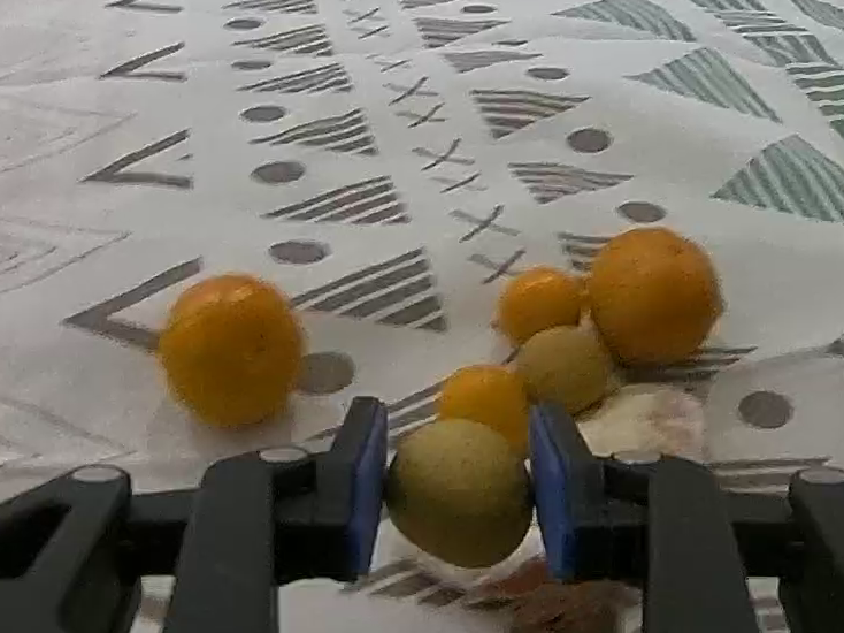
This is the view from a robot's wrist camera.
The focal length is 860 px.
Is the green fruit @ (566, 366) narrow enough to go between the gripper's fingers at their full opening of 1 cm? Format: JSON
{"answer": false}
To reach where the small green-yellow round fruit @ (459, 493) sits, must the green fruit @ (566, 366) move closer to the camera or farther from the camera? Format: JSON
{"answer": "closer"}
Which way must the green fruit @ (566, 366) move to be centred horizontally in the photo, right or left? Format: JSON
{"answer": "left"}
